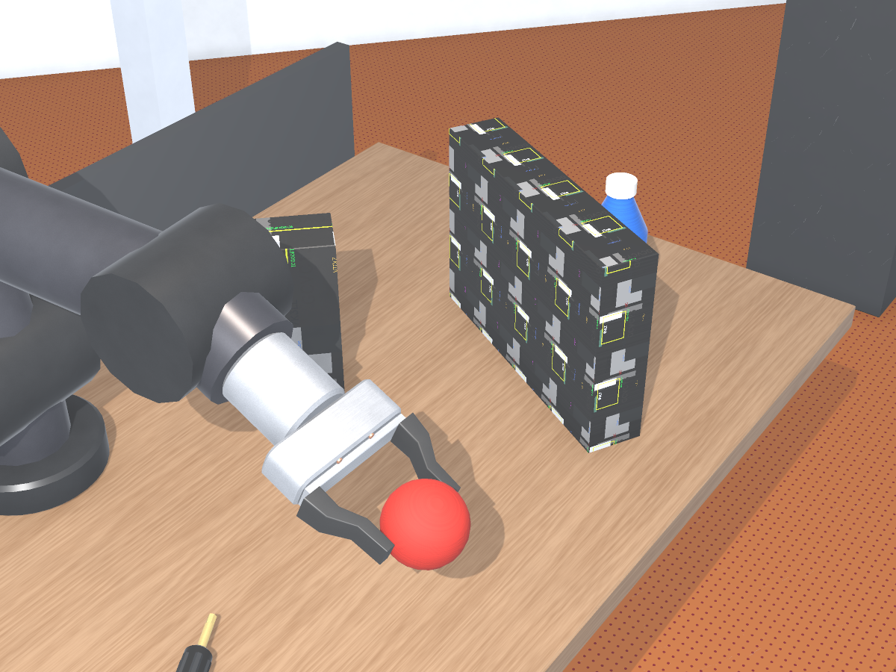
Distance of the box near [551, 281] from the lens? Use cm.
119 cm

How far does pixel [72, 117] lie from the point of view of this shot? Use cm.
347 cm

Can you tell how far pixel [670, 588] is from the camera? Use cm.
209 cm

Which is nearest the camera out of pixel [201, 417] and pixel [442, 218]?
pixel [201, 417]

